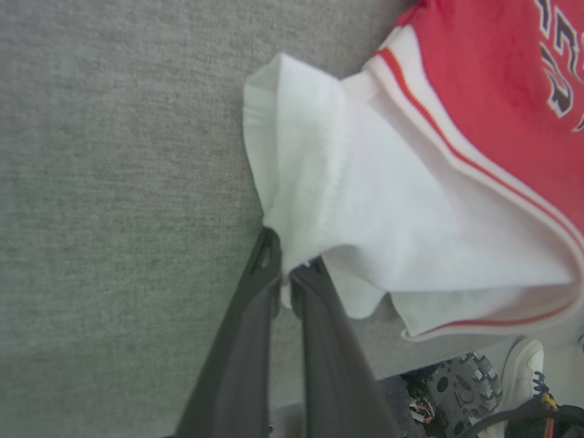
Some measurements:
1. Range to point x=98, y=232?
0.082 metres.
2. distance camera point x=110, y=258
0.085 metres.
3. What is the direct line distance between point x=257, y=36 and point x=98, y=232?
0.075 metres.
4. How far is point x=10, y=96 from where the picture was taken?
0.066 metres.
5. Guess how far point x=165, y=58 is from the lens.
0.079 metres.
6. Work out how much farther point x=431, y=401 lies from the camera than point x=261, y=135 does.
0.374 metres.
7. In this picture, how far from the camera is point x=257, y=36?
0.088 metres.
